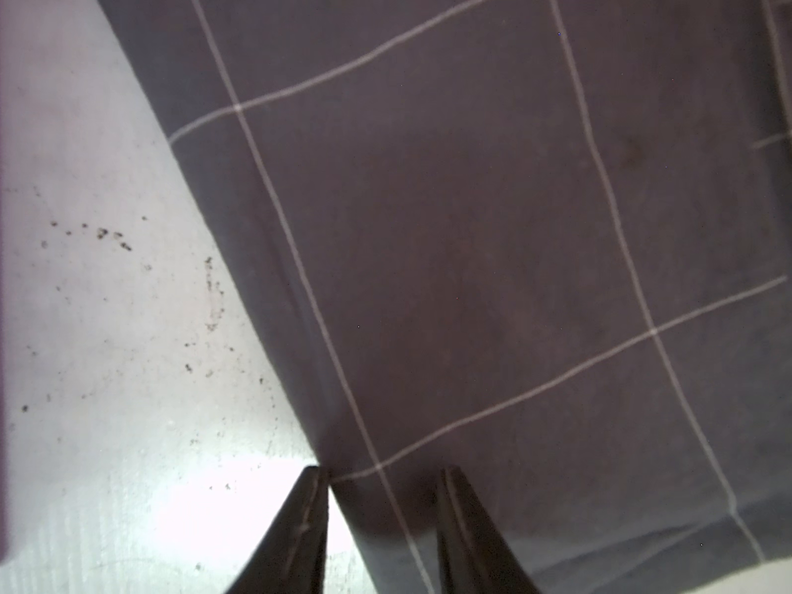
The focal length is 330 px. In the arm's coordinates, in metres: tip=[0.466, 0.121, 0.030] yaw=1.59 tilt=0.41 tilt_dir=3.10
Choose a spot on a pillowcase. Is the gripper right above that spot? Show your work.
Pillowcase: at (496, 230)
Spot straight below the gripper: (394, 486)
Gap right in the image ≈ 0.026 m
Gap up in the image ≈ 0.068 m
Image right, in the arm's axes = (cos(yaw), sin(yaw)) = (cos(1.59), sin(1.59)) = (-0.019, 1.000)
Image up, in the arm's axes = (-sin(yaw), cos(yaw)) = (-1.000, -0.019)
Move = gap right × image right + gap up × image up = 0.026 × (-0.019, 1.000) + 0.068 × (-1.000, -0.019) = (-0.068, 0.025) m
Goal = tip + move = (0.466, 0.121) + (-0.068, 0.025) = (0.398, 0.146) m
Length of the move = √((-0.068)² + 0.025²) = 0.072 m
Lined up (within 0.02 m)? 0.072 ≥ 0.02, so no
